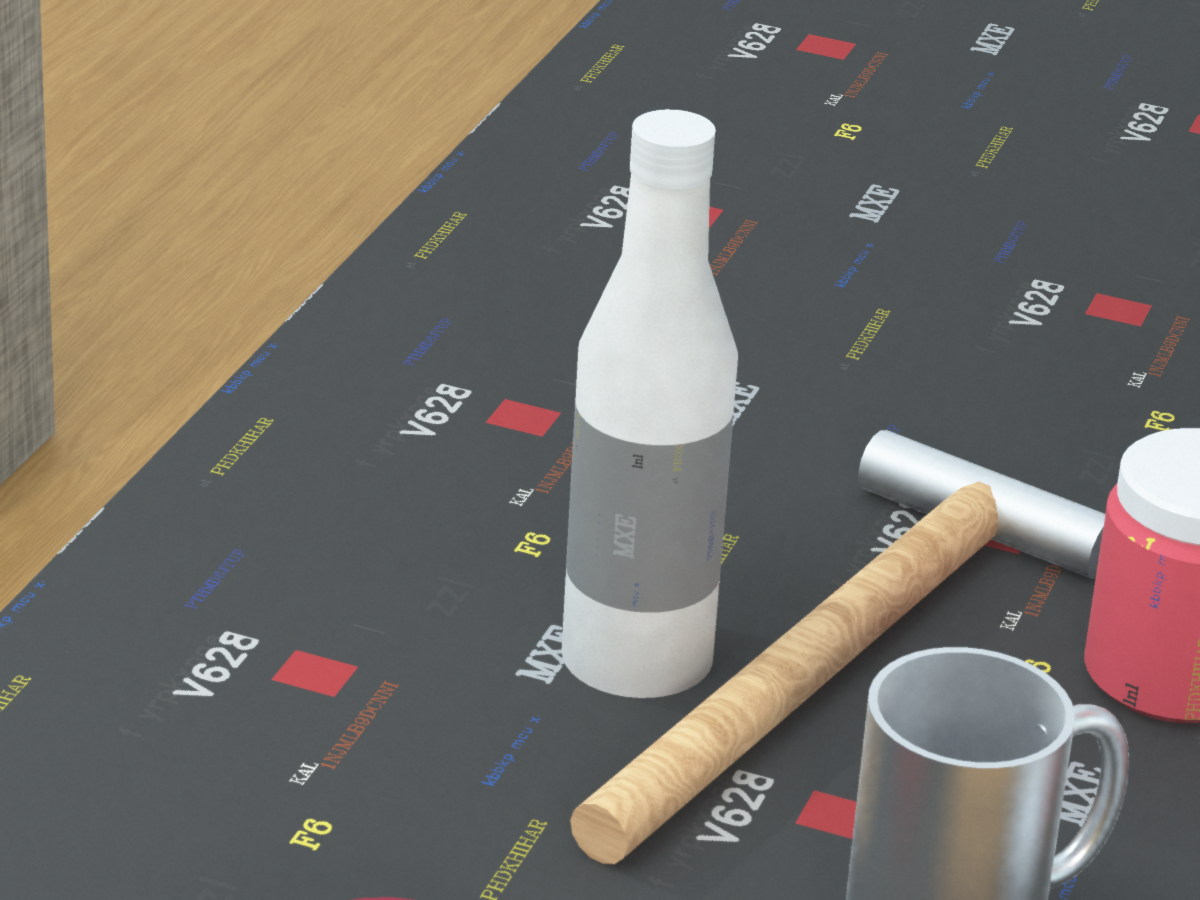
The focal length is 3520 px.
Could you tell me how far apart the hammer at [841, 626] and the bottle at [652, 434] really are? (in m) Digits only.
Answer:
0.13
How far back from the lens is the mug at [974, 807]? (in m) Digits only.
Answer:
1.16
Find the depth of the bottle at [652, 434]. (in m) Digits only.
Answer:
1.30
Please tell me whether the surface at [602, 532] or the surface at [762, 324] is farther from the camera.
Answer:
surface at [762, 324]
